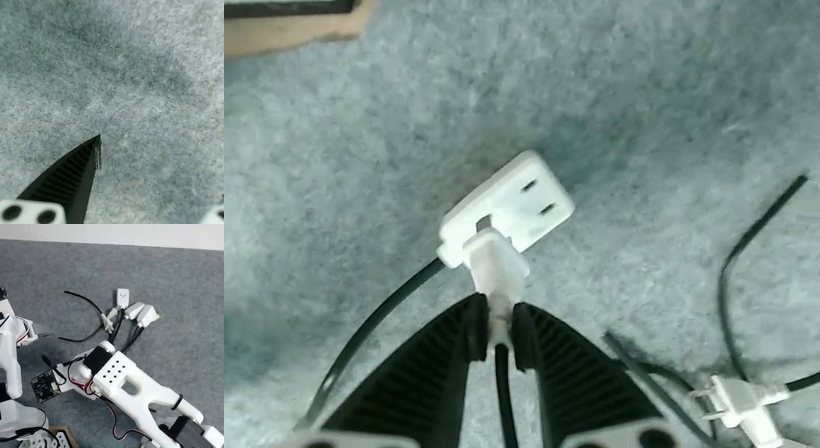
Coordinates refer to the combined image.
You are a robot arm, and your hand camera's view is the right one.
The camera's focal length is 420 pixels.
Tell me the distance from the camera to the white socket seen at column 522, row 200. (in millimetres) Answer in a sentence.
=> Its depth is about 162 mm.
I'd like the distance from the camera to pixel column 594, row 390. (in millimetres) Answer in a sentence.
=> That's 89 mm.
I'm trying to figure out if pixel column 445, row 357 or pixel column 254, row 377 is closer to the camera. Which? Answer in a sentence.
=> I'd say pixel column 445, row 357.
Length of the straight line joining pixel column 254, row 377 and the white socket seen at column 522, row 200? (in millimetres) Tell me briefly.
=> Roughly 145 mm in a straight line.
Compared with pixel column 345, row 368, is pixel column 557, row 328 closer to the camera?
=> Yes.
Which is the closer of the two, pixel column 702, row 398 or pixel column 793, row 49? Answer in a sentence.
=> Pretty sure it's pixel column 793, row 49.
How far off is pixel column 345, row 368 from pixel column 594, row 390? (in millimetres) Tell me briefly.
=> 150 mm
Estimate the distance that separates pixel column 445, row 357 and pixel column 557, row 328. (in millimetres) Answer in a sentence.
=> That's roughly 29 mm.
